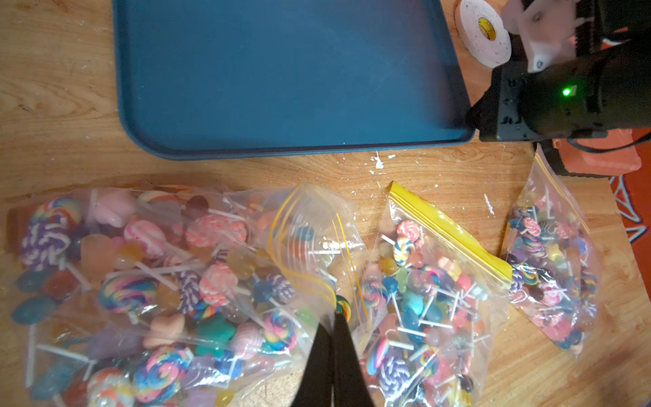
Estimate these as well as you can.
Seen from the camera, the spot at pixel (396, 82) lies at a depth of 286 mm.
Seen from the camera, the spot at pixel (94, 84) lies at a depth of 171 mm.
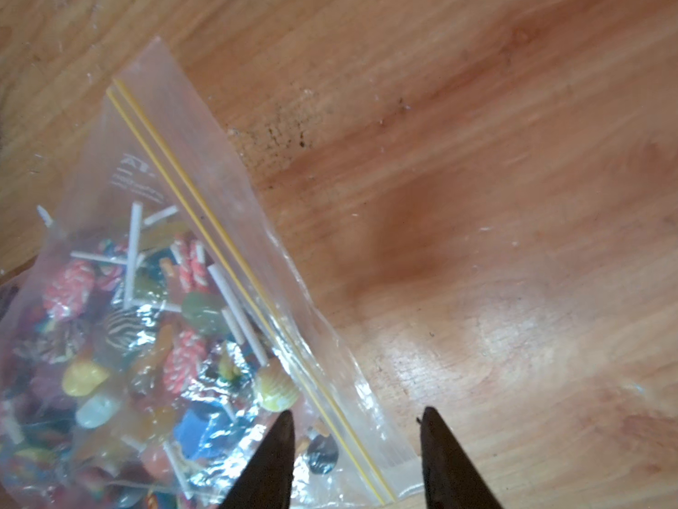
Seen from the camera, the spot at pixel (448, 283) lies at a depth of 121 mm.
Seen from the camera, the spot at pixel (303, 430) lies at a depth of 148 mm.
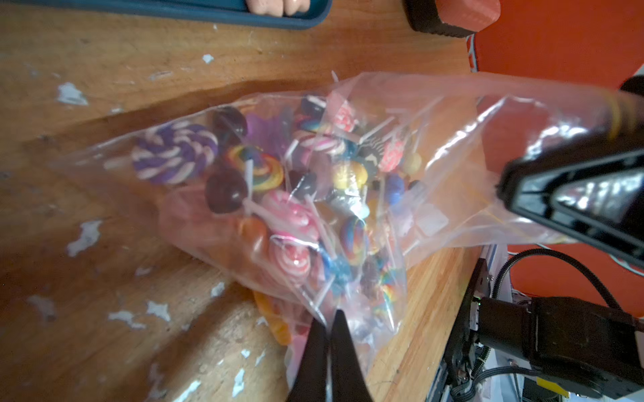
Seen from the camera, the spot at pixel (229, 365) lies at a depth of 104 mm.
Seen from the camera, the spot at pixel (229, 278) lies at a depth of 105 mm.
